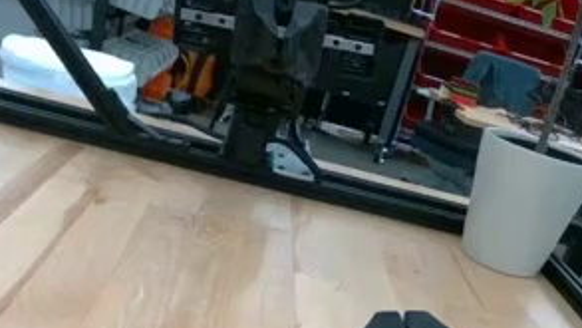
Prompt: How far do you reckon the surface at (185, 98) is from the surface at (571, 122)? I need it in cm. No need to be exact. Return JSON.
Response: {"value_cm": 205}

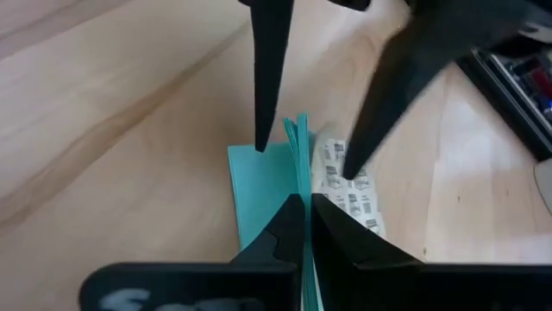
Prompt: How far do you reckon the surface at (84, 66) is from the surface at (229, 39)? I need it in cm. No need to be exact. Return JSON.
Response: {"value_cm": 8}

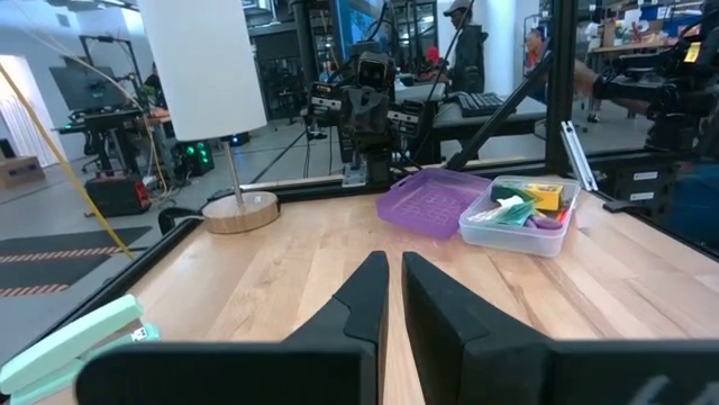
Prompt: How far do you reckon the surface at (610, 241) is from the surface at (130, 380)? I need it in cm. No need to be exact. Return JSON.
Response: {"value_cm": 55}

